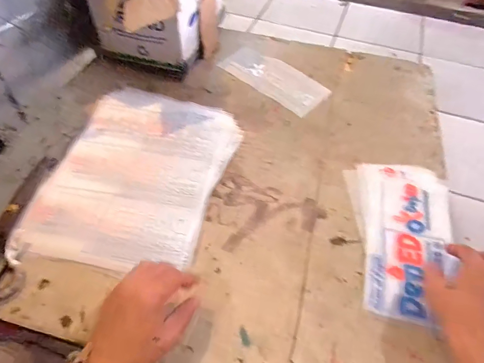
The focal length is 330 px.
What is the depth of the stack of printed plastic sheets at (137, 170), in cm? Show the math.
Edges: (8, 261), (242, 131)
True size ≈ 46.1 cm
Size in pixels = √((242 - 8)² + (261 - 131)²) = 268 px
Distance from the camera = focal length × true size / size in pixels = 330 × 46.1 / 268 = 56.8 cm
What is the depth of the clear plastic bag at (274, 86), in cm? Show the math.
Edges: (233, 53), (318, 105)
True size ≈ 22.6 cm
Size in pixels = √((318 - 233)² + (105 - 53)²) = 100 px
Distance from the camera = focal length × true size / size in pixels = 330 × 22.6 / 100 = 74.6 cm
